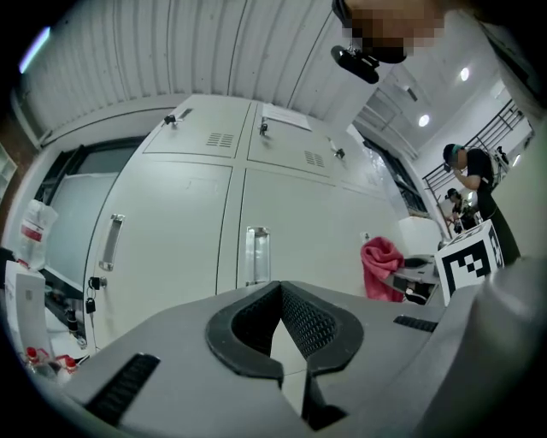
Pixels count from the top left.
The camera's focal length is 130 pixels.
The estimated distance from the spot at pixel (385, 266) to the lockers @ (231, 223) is 26 centimeters.
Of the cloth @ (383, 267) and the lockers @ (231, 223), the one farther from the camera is the lockers.
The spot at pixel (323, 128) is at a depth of 54 centimeters.
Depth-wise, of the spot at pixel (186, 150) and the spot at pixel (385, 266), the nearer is the spot at pixel (385, 266).
